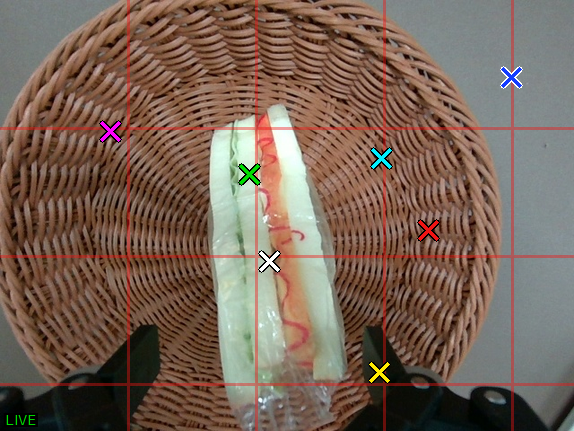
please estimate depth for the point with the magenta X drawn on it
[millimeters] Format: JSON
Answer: {"answer_mm": 221}
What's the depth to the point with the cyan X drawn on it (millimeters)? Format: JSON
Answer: {"answer_mm": 230}
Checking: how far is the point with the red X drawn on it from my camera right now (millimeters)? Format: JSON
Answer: {"answer_mm": 226}
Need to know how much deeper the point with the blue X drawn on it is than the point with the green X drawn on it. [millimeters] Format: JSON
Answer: {"answer_mm": 66}
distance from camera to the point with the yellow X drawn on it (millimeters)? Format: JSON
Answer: {"answer_mm": 120}
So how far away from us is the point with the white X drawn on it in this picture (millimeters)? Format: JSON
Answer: {"answer_mm": 146}
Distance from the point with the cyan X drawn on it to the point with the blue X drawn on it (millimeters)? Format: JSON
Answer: {"answer_mm": 107}
